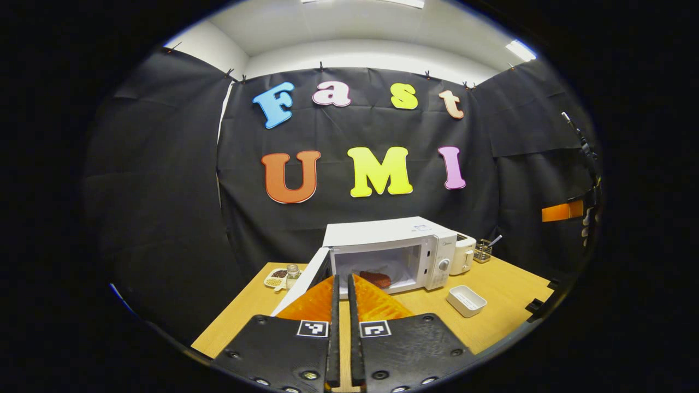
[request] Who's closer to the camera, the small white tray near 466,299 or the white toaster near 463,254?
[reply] The small white tray
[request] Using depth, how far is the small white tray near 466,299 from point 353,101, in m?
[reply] ~1.203 meters
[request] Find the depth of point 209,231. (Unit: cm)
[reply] ~65.8 centimeters
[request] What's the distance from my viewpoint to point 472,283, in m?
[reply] ~0.441 meters
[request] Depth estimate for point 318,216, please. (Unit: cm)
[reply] ~87.0 centimeters
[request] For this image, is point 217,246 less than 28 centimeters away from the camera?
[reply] Nope
